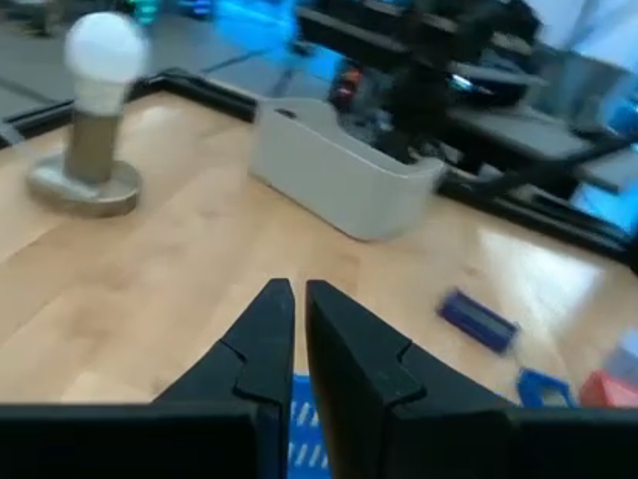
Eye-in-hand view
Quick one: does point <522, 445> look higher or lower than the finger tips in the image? lower
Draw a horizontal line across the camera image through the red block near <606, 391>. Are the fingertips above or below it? above
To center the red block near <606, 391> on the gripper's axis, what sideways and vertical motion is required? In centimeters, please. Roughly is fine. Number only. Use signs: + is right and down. [24, 19]
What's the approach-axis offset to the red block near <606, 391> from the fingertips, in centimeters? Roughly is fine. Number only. 19
